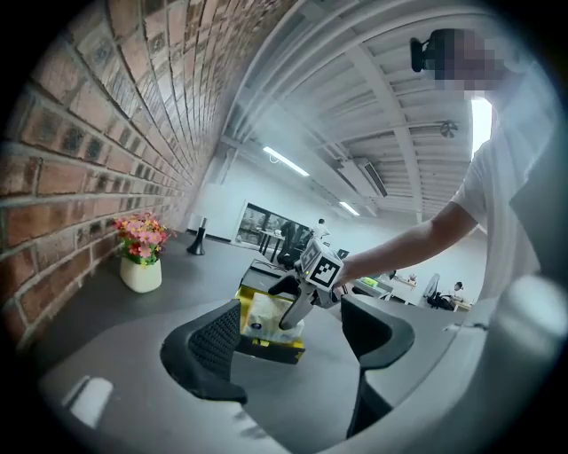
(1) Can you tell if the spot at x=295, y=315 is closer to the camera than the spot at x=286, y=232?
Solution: yes
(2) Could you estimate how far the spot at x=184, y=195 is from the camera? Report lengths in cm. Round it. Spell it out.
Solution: one hundred thirty-five centimetres
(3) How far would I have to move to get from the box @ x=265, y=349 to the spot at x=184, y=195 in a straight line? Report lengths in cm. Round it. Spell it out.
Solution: one hundred seventy-four centimetres
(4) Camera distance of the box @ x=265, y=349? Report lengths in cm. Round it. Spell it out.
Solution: twenty-four centimetres
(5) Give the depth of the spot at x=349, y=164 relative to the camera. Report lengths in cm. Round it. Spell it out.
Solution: two hundred twenty-five centimetres
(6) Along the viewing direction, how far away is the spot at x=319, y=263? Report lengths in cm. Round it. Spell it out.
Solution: twenty-four centimetres
